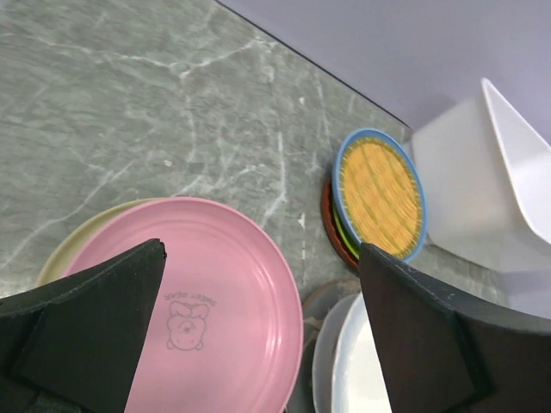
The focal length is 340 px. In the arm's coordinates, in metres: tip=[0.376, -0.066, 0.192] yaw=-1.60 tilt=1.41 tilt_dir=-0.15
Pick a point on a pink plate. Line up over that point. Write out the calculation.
Pink plate: pixel (222, 346)
Spot straight below the gripper: (138, 309)
Gap right in the image: about 0.065 m
Gap up in the image: about -0.026 m
Image right, in the arm's axes = (cos(yaw), sin(yaw)) = (cos(-1.60), sin(-1.60)) = (-0.029, -1.000)
Image up, in the arm's axes = (-sin(yaw), cos(yaw)) = (1.000, -0.029)
Move = gap right * image right + gap up * image up = 0.065 * (-0.029, -1.000) + (-0.026) * (1.000, -0.029) = (-0.028, -0.064) m
Target = tip + move = (0.376, -0.066) + (-0.028, -0.064) = (0.348, -0.130) m
Distance to move = sqrt((-0.028)^2 + (-0.064)^2) = 0.070 m
Lined up before the move (within 0.02 m)? 0.070 >= 0.02, so no
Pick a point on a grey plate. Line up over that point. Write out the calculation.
Grey plate: pixel (324, 298)
Spot straight below the gripper: (138, 309)
Gap right in the image: about 0.188 m
Gap up in the image: about 0.033 m
Image right, in the arm's axes = (cos(yaw), sin(yaw)) = (cos(-1.60), sin(-1.60)) = (-0.029, -1.000)
Image up, in the arm's axes = (-sin(yaw), cos(yaw)) = (1.000, -0.029)
Move = gap right * image right + gap up * image up = 0.188 * (-0.029, -1.000) + 0.033 * (1.000, -0.029) = (0.028, -0.189) m
Target = tip + move = (0.376, -0.066) + (0.028, -0.189) = (0.404, -0.255) m
Distance to move = sqrt(0.028^2 + (-0.189)^2) = 0.191 m
Lined up before the move (within 0.02 m)? 0.191 >= 0.02, so no
